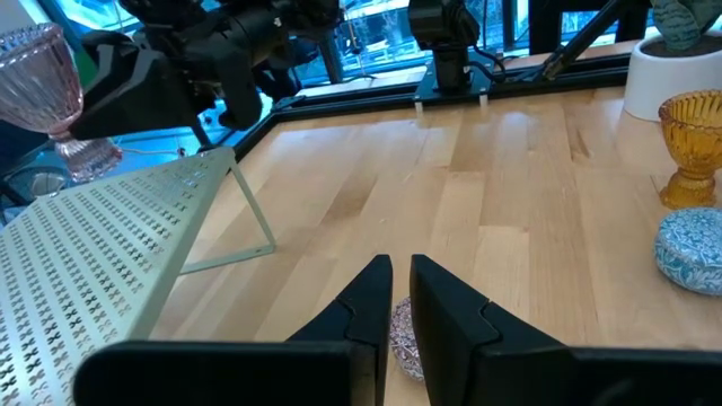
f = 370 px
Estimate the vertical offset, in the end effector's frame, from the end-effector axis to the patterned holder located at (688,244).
Down: 0.058 meters.
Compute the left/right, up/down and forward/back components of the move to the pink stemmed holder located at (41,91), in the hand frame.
Left: 0.204 meters, up: 0.046 meters, forward: 0.130 meters.
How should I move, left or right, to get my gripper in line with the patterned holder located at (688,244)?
Right.
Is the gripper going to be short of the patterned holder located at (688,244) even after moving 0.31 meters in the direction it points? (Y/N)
N.
